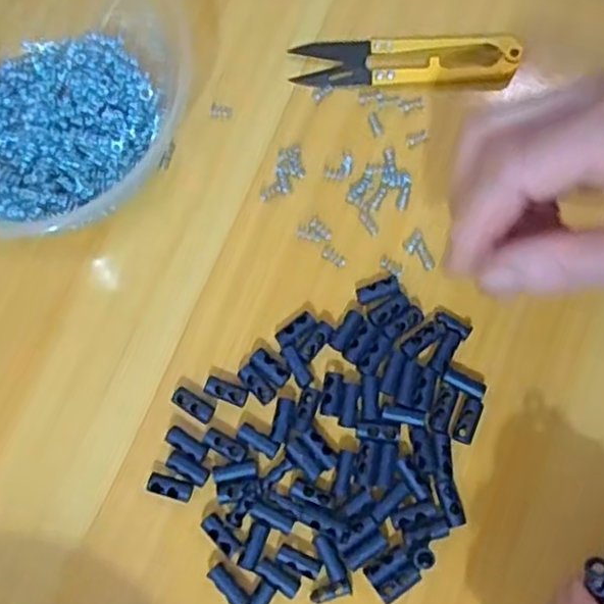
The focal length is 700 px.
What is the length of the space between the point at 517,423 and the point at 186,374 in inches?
5.59

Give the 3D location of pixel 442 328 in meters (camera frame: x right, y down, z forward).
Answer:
(0.060, 0.011, 0.301)

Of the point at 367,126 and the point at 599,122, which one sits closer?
the point at 599,122

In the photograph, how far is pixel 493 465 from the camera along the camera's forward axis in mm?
290

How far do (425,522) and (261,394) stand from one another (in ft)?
0.28

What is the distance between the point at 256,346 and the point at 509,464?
0.384 feet

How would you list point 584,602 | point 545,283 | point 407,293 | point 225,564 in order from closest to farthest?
point 584,602 < point 545,283 < point 225,564 < point 407,293

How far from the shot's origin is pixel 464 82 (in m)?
0.33

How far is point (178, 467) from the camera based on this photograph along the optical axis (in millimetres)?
286

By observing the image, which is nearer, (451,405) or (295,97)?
(451,405)

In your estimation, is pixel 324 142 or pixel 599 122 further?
pixel 324 142

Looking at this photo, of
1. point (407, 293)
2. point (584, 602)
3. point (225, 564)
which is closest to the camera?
point (584, 602)

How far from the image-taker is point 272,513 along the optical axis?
28.1 centimetres

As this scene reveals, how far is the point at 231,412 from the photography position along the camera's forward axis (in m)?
0.30

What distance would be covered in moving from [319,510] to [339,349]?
0.07m

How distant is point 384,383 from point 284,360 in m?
0.04

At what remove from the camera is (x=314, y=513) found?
0.28 metres

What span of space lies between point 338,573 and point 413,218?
0.15 m

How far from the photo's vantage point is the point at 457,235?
24.2cm

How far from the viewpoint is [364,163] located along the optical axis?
32.6 cm

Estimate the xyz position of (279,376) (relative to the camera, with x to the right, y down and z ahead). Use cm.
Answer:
(-1.0, 3.2, 29.6)

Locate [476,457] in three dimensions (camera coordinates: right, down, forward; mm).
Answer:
(73, 65, 292)

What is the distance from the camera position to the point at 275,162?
1.066 ft
